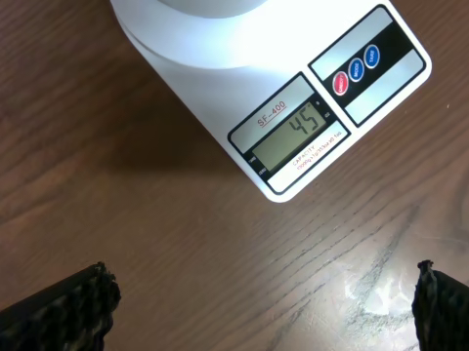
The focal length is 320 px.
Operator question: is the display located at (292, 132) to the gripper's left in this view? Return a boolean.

false

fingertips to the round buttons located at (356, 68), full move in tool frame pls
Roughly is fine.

right 6 centimetres / up 4 centimetres / forward 16 centimetres

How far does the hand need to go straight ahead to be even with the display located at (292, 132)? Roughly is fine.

approx. 14 centimetres

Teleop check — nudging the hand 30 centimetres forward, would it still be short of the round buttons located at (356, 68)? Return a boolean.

false

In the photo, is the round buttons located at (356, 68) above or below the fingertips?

above

